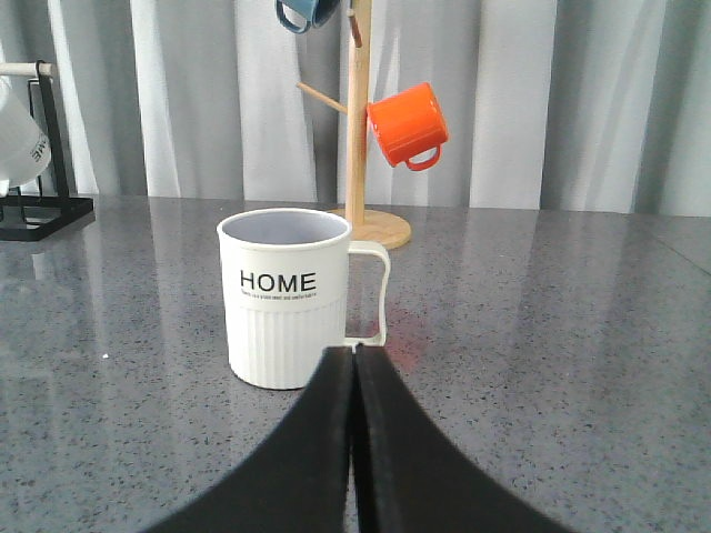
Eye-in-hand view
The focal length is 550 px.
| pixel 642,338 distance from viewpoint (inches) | 16 |
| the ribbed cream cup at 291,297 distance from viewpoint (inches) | 12 |
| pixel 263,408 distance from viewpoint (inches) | 13 |
